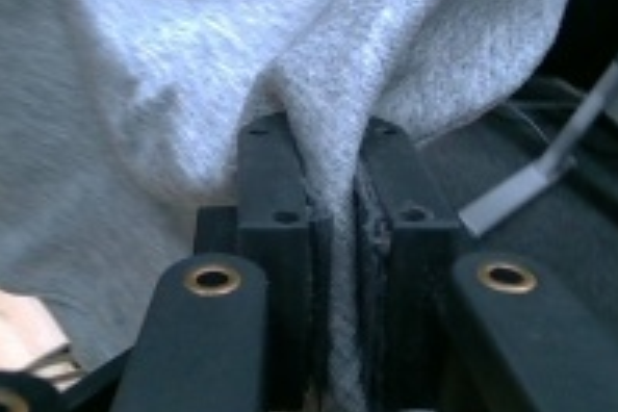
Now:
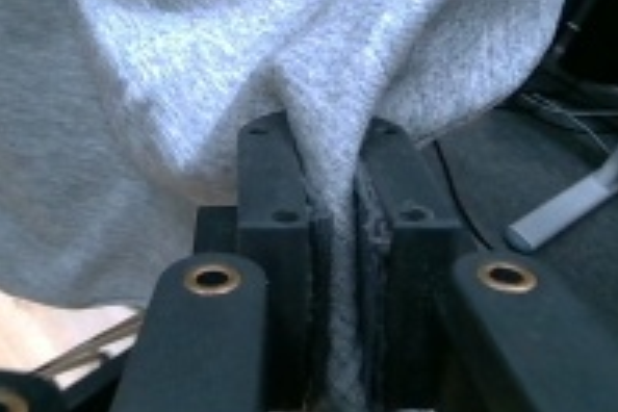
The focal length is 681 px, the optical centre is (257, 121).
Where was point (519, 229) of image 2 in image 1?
[464, 217]
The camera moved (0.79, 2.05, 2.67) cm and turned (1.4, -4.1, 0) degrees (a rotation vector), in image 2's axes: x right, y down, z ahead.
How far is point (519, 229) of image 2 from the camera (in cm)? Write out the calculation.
Match in image 1: (464, 217)
Lens distortion: small
Corrected for the turn = (464, 217) rotated by (-1.4, 4.1, 0) degrees = (519, 237)
Parallax in y = 237 - 229 = 8 px, too small to triangulate
Depth by eye: about 145.9 cm
